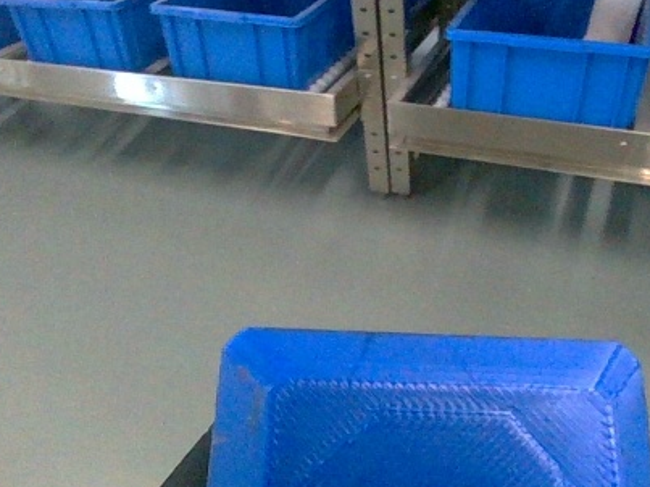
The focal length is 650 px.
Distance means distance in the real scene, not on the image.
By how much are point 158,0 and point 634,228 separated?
1.21 metres

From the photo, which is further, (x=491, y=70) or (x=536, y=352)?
(x=491, y=70)

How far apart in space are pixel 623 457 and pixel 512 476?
11 millimetres

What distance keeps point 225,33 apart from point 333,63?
264 millimetres

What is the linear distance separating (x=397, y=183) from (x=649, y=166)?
629 millimetres

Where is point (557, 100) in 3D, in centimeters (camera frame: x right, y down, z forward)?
(42.7, -26.3, 119.0)

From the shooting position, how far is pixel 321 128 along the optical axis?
4.638 ft

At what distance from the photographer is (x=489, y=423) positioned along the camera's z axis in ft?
0.21

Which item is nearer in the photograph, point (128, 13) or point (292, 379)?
point (292, 379)

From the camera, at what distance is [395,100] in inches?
52.19

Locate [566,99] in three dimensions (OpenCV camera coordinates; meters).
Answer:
(0.442, -0.264, 1.181)

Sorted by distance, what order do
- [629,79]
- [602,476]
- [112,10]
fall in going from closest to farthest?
1. [602,476]
2. [629,79]
3. [112,10]

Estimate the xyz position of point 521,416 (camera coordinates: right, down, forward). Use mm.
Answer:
(20, 17, 64)

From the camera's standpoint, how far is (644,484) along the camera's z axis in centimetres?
6.3

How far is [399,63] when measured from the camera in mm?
1410

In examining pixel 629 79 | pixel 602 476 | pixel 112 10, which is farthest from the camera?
pixel 112 10

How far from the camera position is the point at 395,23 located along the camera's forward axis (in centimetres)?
134.4

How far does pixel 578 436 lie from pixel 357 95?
57.35 inches

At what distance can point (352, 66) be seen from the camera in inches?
60.73

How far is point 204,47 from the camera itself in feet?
4.86

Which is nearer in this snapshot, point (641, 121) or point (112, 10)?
point (641, 121)

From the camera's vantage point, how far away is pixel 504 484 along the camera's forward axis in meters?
0.06

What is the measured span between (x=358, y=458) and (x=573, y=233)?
62.28 inches
